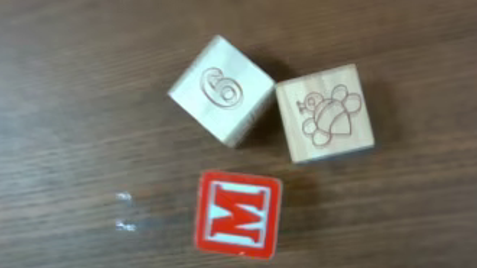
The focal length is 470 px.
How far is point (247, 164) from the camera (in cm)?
20.6
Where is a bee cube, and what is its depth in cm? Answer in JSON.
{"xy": [320, 99], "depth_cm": 17.1}
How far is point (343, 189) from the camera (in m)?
0.197
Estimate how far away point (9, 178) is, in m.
0.232
